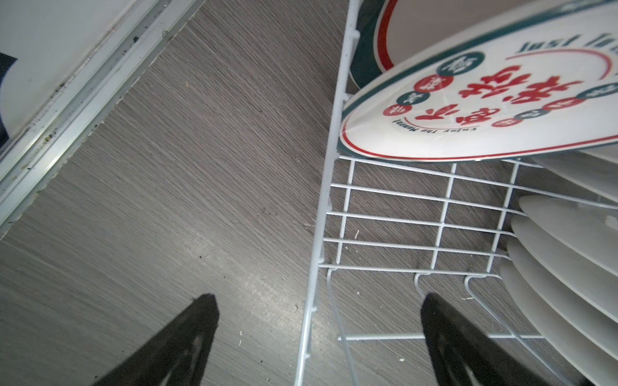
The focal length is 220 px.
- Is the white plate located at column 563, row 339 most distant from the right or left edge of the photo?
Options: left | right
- left
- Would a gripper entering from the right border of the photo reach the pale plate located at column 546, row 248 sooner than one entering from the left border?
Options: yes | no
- yes
